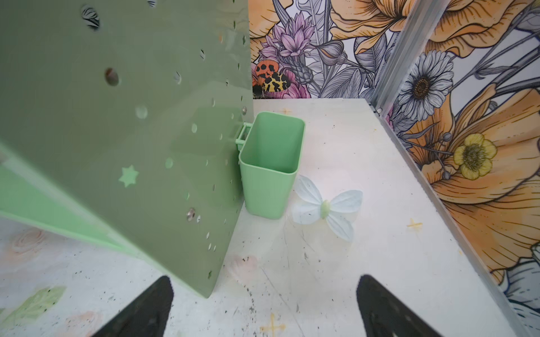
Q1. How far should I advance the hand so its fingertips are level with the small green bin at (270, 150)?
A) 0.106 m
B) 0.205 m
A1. B

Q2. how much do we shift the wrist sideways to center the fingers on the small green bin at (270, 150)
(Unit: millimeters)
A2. 13 mm right

